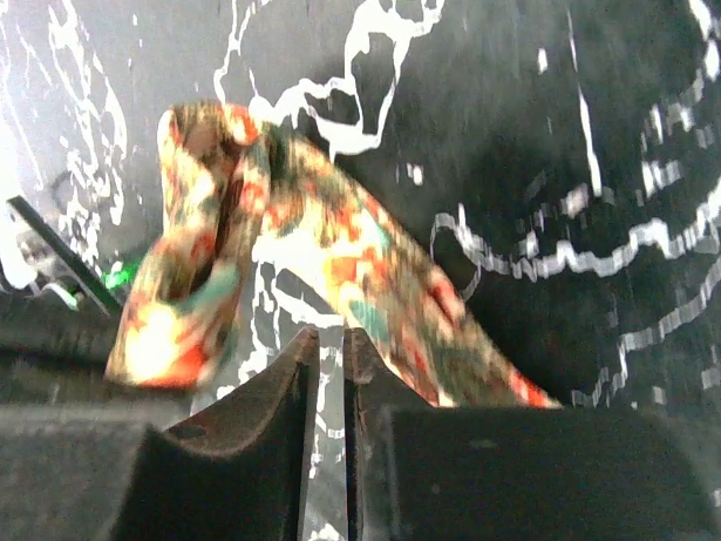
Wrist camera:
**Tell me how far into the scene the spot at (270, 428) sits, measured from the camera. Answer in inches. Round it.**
The camera is 3 inches from the spot at (270, 428).

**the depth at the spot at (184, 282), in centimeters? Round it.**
I'd say 8 centimeters.

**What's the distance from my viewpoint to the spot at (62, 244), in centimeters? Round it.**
33 centimeters or so.

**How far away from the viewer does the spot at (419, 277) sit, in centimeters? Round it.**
The camera is 13 centimeters from the spot at (419, 277).

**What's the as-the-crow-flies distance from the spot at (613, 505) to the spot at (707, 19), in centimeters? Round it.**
Close to 8 centimeters.

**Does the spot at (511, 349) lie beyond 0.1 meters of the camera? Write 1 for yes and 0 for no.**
1

